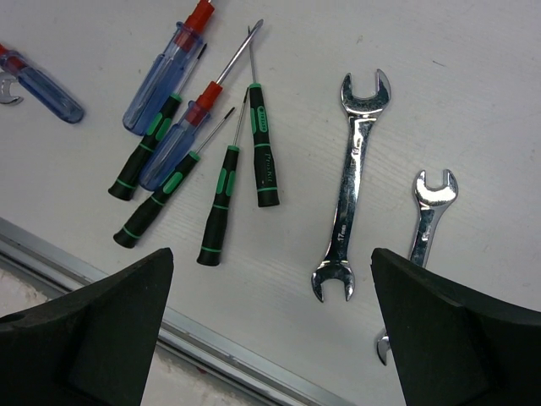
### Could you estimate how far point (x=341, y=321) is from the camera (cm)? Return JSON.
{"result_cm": 27}

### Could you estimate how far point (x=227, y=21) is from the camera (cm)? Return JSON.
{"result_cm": 27}

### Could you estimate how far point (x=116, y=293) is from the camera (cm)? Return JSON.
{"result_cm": 10}

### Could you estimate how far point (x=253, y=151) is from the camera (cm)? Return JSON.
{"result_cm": 27}

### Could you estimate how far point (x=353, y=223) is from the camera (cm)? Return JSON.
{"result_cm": 26}

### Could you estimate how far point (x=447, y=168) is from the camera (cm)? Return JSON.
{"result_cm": 25}

